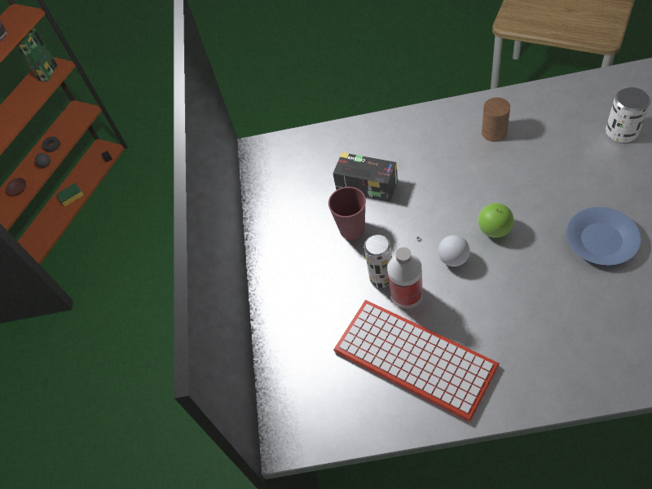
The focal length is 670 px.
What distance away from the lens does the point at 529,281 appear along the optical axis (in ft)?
4.572

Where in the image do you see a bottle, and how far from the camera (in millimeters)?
[405,279], 1303 millimeters

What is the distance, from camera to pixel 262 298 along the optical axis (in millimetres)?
1462

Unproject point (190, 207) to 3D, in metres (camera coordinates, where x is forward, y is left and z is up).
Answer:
(1.084, 0.220, 0.060)

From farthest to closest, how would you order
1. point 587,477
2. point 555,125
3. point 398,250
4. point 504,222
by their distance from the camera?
1. point 587,477
2. point 555,125
3. point 504,222
4. point 398,250

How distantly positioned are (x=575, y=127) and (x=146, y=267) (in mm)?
1678

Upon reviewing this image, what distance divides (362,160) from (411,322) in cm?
40.6

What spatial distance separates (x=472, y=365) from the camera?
1293mm

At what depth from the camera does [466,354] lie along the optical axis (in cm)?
130.7

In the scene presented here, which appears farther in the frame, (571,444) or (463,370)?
(571,444)

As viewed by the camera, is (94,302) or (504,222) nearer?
(504,222)

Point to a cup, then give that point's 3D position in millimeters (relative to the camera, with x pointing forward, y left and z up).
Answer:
(349, 206), at (1507, -52, 85)

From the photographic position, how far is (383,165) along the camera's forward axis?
60.26 inches

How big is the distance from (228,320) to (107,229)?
1.692 m

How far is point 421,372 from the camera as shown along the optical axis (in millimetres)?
1304

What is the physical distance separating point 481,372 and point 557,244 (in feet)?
1.152

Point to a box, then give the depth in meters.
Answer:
(367, 175), 1.520 meters

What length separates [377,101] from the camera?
2.914 meters

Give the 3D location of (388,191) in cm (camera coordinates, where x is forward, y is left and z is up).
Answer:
(152.2, -14.2, 12.1)

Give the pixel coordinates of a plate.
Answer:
(603,235)

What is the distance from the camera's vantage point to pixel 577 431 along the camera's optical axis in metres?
2.034
